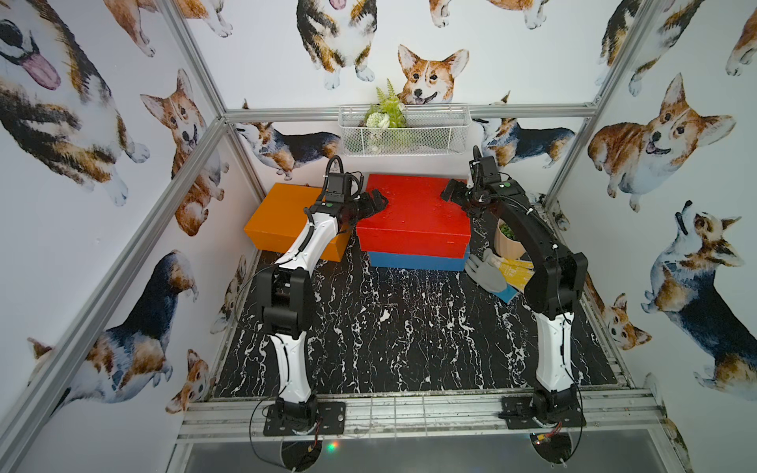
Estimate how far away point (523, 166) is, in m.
1.139
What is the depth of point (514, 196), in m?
0.671
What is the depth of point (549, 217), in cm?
126.7
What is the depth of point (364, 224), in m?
0.866
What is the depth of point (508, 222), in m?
0.655
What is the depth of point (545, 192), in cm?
123.0
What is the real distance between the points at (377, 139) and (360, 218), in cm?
25.2
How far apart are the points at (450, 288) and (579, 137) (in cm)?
68.8
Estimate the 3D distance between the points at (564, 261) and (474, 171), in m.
0.308
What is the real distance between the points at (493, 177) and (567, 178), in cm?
58.3
